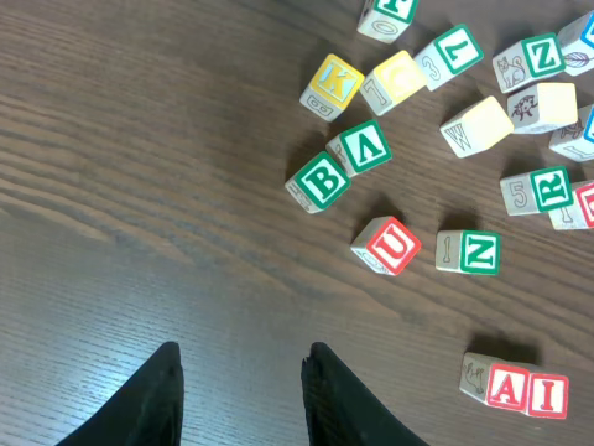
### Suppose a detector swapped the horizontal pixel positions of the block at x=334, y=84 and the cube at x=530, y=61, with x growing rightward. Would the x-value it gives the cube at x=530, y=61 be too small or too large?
too small

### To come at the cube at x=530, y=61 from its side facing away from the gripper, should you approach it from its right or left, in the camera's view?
right

